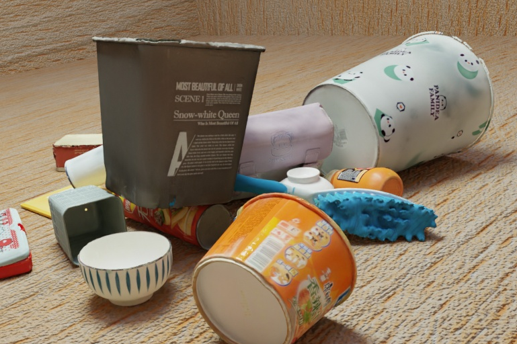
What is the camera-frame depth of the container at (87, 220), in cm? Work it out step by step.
Opposite edges: (60, 192), (78, 264)
Physical size parallel to the image plane ≈ 11.2 cm
Size in pixels = √((78 - 60)² + (264 - 192)²) = 74 px
Focal length ≈ 620 px
Depth = focal length × physical size / size in pixels = 620 × 11.2 / 74 = 93.8 cm
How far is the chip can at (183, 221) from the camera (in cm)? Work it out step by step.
Opposite edges: (124, 214), (231, 222)
Physical size parallel to the image plane ≈ 16.5 cm
Size in pixels = √((231 - 124)² + (222 - 214)²) = 107 px
Depth = focal length × physical size / size in pixels = 620 × 16.5 / 107 = 95.6 cm
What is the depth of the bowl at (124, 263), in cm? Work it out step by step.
Opposite edges: (78, 266), (171, 266)
Physical size parallel to the image plane ≈ 11.6 cm
Size in pixels = 171 - 78 = 93 px
Depth = focal length × physical size / size in pixels = 620 × 11.6 / 93 = 77.3 cm
